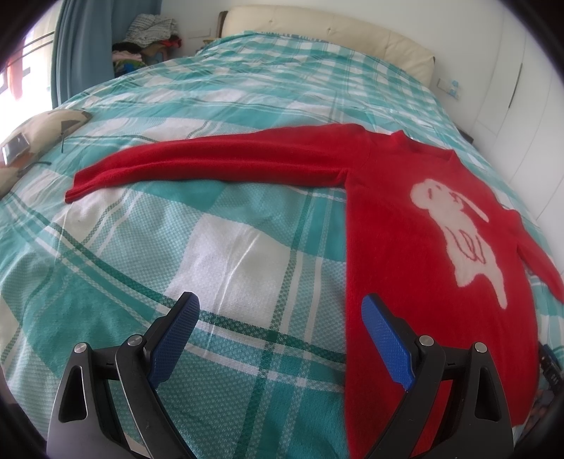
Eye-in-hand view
1. How far away does the red sweater near (398,247) sit from the point where this was shot (centimeters)? No need to be exact. Reply in plain English.
The depth of the red sweater near (398,247) is 17 centimetres.
2. depth of the spot at (127,252)
Report lengths in centimeters. No need to be exact. Reply in plain English.
The spot at (127,252) sits 14 centimetres from the camera.
3. Tell me how far into the scene the spot at (270,299) sits, measured from the camera. Report lengths in centimeters. No need to be exact. Reply in plain English.
Seen from the camera, the spot at (270,299) lies at a depth of 13 centimetres.
